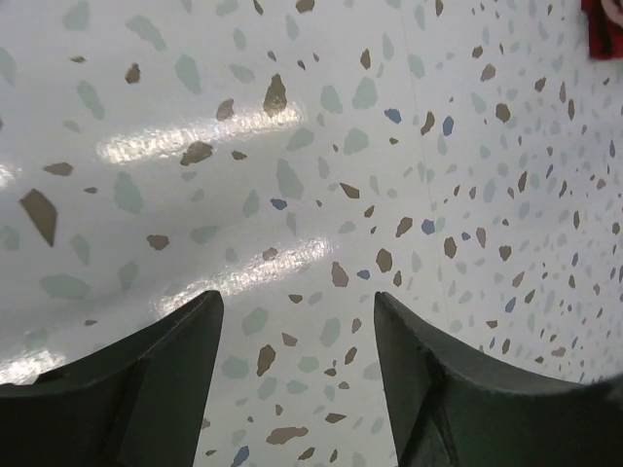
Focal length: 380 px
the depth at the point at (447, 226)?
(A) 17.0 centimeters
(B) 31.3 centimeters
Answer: B
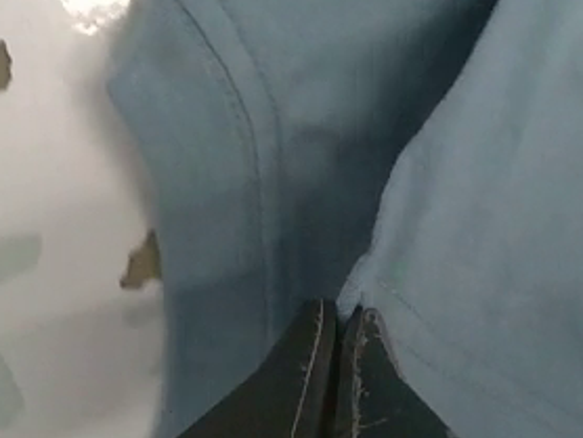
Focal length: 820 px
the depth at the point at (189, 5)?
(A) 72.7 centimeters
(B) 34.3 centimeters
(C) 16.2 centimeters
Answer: C
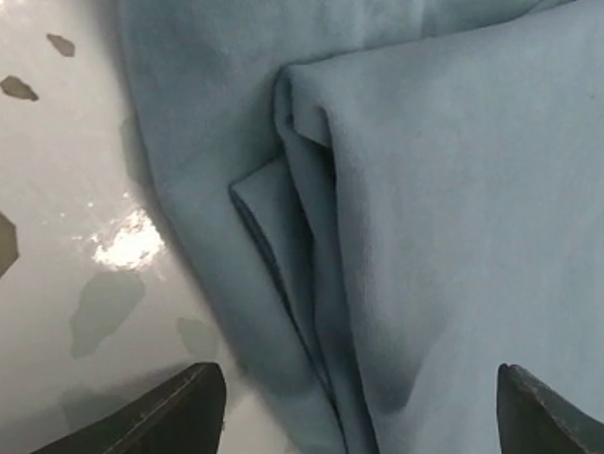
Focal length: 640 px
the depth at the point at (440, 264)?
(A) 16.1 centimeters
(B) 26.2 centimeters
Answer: A
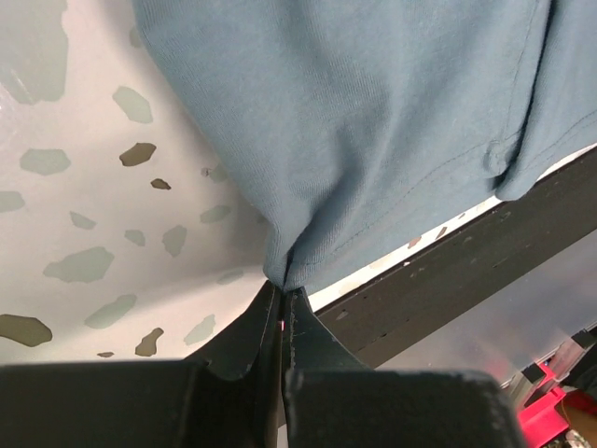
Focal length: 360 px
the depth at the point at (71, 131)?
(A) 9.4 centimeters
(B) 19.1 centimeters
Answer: A
